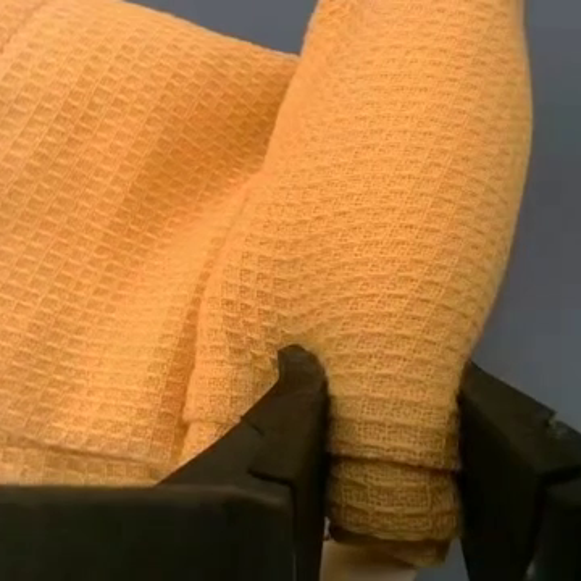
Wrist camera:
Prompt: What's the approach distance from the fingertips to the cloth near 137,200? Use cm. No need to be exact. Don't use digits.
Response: four centimetres

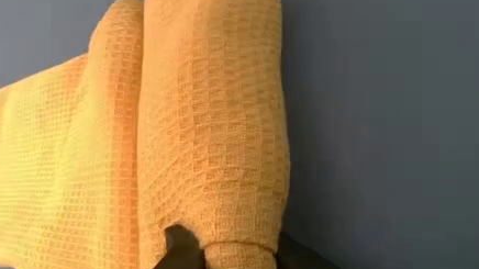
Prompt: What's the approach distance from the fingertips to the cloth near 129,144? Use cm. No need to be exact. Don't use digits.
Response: three centimetres

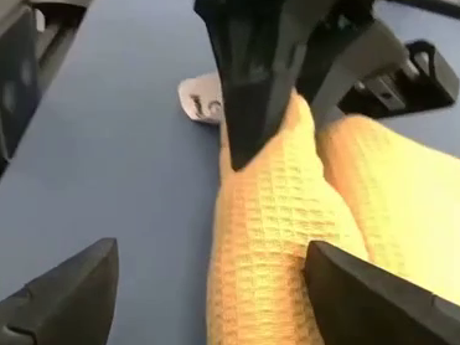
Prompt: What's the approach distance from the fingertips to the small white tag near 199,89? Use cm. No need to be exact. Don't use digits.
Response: eleven centimetres

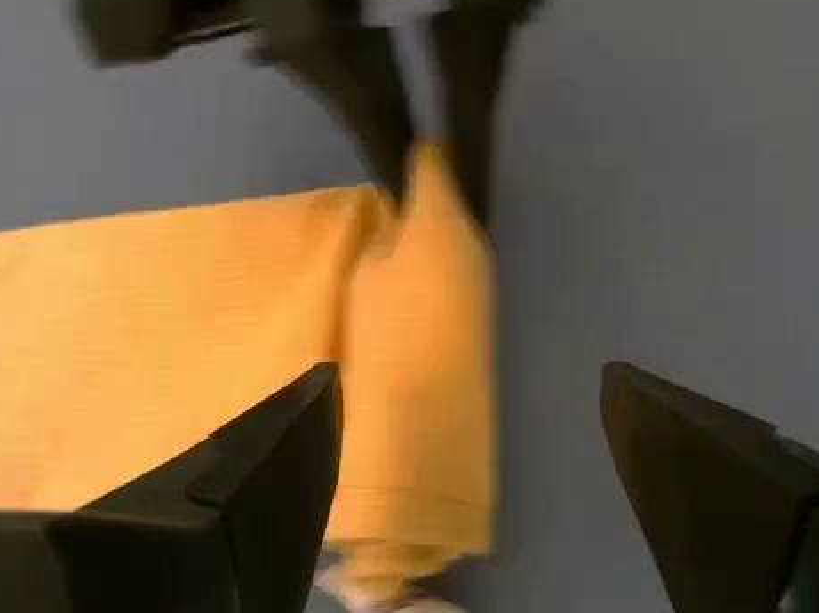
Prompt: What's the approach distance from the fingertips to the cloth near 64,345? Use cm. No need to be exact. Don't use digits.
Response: eleven centimetres

